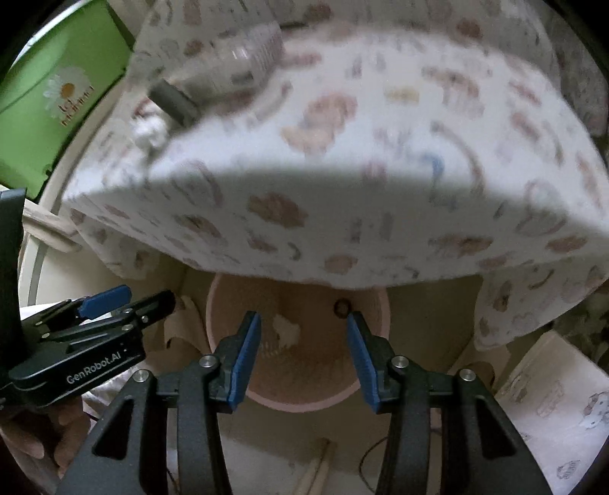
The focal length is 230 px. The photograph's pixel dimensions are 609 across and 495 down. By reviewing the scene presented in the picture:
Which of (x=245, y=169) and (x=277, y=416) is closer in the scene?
(x=245, y=169)

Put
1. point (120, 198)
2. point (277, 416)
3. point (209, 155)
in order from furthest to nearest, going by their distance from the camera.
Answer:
1. point (277, 416)
2. point (120, 198)
3. point (209, 155)

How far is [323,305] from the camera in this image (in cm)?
48.2

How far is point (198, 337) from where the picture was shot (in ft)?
1.64

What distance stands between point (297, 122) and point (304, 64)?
71mm

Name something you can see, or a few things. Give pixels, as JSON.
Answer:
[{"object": "green box", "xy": [65, 88]}, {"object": "clear plastic bottle", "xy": [236, 57]}]

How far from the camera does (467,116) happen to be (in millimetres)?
78

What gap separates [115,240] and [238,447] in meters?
0.54

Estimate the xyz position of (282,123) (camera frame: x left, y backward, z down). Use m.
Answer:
(0.010, -0.097, -0.063)

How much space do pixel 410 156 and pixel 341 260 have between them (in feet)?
0.31

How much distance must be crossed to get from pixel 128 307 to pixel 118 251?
0.30 metres

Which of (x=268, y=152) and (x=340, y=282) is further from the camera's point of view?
(x=340, y=282)

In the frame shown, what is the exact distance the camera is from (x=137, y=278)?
0.37m

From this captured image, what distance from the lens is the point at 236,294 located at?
0.36 meters

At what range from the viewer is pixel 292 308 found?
19.28 inches

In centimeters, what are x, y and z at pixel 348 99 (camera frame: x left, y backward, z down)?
(-2.2, -9.5, -7.8)

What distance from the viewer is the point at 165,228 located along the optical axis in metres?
0.18

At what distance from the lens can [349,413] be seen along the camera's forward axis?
1.339 ft
